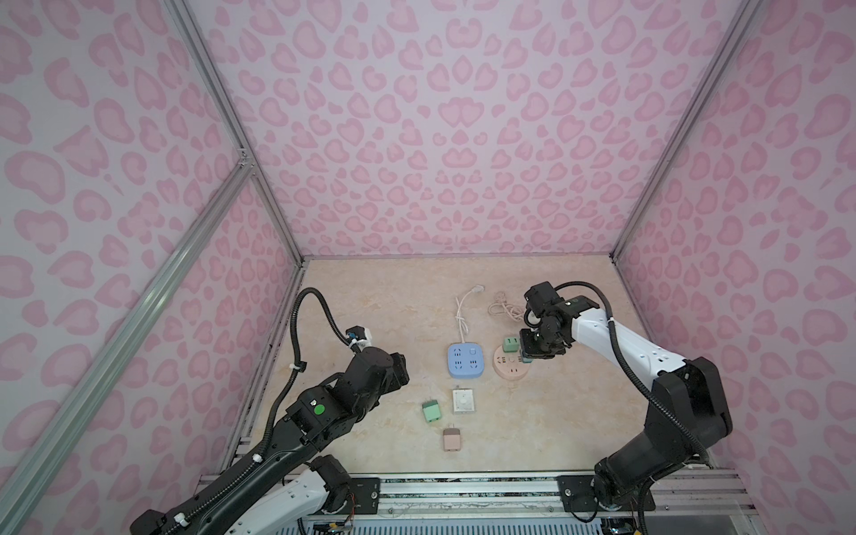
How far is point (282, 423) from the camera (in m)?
0.492
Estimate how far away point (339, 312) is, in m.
1.084
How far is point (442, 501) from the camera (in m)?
0.749
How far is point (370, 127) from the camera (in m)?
0.913
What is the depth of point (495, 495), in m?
0.764
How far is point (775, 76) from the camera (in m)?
0.679
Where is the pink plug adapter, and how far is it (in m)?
(451, 438), 0.818 m
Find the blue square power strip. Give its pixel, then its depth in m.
(466, 360), 0.933 m
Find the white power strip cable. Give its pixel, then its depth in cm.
(479, 289), 111.2 cm
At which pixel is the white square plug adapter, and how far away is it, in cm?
(463, 398), 86.7 cm
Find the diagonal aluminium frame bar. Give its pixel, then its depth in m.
(117, 351), 0.548 m
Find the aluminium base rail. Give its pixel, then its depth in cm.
(681, 491), 76.1 cm
